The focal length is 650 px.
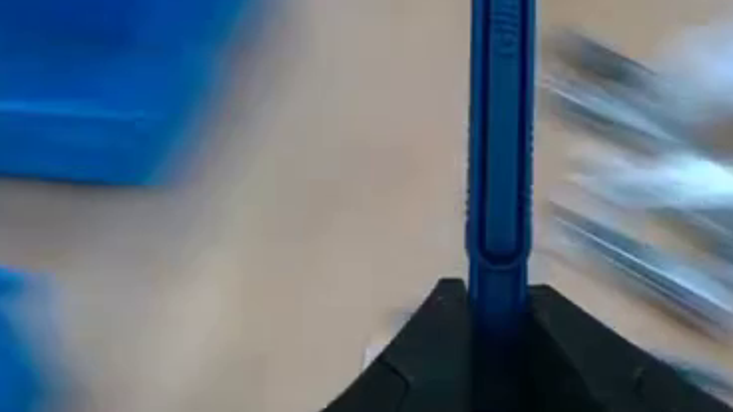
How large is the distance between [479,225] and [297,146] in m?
0.238

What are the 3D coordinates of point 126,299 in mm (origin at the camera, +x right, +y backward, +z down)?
(-97, -272, 38)

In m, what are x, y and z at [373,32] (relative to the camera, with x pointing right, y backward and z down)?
(0.005, -0.380, -0.102)

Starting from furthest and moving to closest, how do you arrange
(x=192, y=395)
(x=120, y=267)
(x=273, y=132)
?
(x=273, y=132), (x=120, y=267), (x=192, y=395)

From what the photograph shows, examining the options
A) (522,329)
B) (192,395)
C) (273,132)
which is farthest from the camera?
(273,132)

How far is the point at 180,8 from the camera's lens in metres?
0.346

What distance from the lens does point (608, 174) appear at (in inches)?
11.31

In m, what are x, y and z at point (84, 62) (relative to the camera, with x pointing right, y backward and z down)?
(-0.159, -0.380, -0.082)

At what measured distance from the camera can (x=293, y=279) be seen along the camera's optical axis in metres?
0.270

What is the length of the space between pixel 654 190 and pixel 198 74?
0.227 m

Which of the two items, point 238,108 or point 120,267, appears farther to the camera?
point 238,108

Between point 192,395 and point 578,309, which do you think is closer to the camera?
point 578,309

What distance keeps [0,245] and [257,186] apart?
115 mm

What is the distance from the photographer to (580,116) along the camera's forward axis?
0.312m

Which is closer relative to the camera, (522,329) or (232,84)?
(522,329)

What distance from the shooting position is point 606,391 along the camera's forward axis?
0.065m

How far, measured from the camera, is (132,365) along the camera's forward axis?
253 millimetres

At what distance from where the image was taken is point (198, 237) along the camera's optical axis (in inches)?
11.46

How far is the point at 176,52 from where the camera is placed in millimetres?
298

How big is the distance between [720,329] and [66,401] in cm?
24.4

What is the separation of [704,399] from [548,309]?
0.027m

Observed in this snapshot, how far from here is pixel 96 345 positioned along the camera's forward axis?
0.260 meters

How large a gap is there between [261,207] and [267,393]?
0.298 ft
